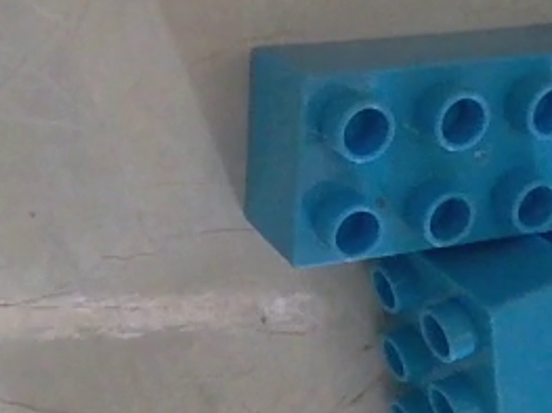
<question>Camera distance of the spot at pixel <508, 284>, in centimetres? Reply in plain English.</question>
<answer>The distance between the lens and the spot at pixel <508, 284> is 14.1 centimetres.</answer>
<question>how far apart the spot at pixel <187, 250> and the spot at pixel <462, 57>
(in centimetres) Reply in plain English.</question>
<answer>The actual distance between the spot at pixel <187, 250> and the spot at pixel <462, 57> is close to 5.5 centimetres.</answer>
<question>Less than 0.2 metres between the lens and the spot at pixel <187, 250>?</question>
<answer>Yes.</answer>
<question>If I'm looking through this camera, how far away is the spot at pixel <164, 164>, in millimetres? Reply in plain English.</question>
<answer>The estimated depth of the spot at pixel <164, 164> from the camera is 138 millimetres.</answer>
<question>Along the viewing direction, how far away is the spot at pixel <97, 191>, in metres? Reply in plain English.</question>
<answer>From where the picture was taken, the spot at pixel <97, 191> is about 0.134 metres away.</answer>
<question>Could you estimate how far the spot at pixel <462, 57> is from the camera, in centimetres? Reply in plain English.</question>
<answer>Along the camera's viewing axis, the spot at pixel <462, 57> is 13.2 centimetres out.</answer>
